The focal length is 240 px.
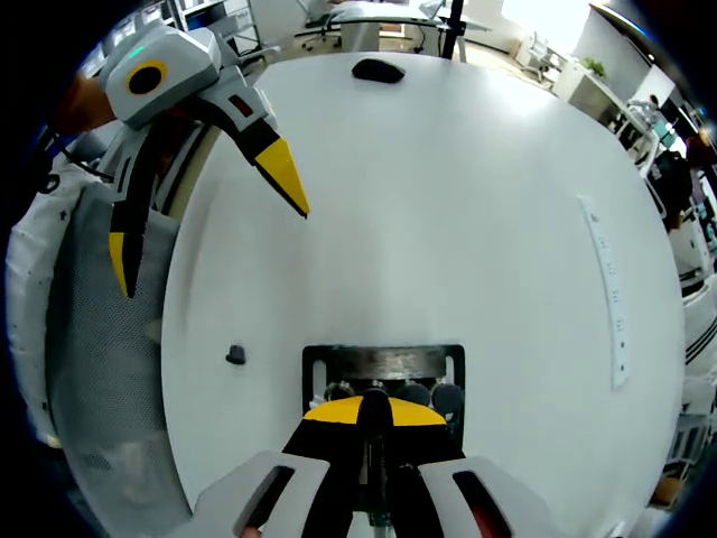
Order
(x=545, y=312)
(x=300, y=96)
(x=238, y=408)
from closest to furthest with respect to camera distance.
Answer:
(x=238, y=408) → (x=545, y=312) → (x=300, y=96)

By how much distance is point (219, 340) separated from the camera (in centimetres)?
19.5

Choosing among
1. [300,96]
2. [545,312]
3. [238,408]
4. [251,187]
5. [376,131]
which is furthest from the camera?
[300,96]

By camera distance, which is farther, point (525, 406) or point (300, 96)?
point (300, 96)

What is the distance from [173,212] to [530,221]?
175.4 centimetres

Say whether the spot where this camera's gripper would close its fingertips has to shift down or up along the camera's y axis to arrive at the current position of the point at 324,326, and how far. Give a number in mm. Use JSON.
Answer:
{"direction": "up", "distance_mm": 28}

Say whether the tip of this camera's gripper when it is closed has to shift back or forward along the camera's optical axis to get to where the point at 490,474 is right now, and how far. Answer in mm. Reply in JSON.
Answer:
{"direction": "back", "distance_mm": 79}

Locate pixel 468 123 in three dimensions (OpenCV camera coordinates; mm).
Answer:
(150, -250, 278)

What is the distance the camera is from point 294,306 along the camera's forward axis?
0.671ft

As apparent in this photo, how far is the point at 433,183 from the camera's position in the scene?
0.242 meters

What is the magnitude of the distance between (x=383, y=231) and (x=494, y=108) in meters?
0.356

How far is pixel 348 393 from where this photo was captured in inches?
5.50

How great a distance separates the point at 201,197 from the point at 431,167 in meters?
0.294

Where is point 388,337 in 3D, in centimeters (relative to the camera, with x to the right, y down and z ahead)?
(1.5, 4.3, 19.9)

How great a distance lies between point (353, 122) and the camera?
269 millimetres

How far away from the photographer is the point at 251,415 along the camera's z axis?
0.583 feet

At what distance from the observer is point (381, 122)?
270 millimetres

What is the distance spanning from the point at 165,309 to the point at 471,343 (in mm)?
330

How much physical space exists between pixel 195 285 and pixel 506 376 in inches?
13.05

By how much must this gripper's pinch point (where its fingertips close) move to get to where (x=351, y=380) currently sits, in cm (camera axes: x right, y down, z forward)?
(-1.6, -0.1, 2.2)

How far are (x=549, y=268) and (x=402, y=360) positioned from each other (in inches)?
8.23

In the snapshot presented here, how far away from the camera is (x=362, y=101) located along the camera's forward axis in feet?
0.936

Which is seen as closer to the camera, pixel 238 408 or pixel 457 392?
pixel 457 392

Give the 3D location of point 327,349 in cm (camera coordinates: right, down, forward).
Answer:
(-3.5, 5.1, 19.1)

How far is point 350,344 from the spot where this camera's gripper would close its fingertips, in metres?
0.075

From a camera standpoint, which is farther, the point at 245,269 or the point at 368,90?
the point at 368,90

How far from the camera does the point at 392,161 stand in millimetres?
249
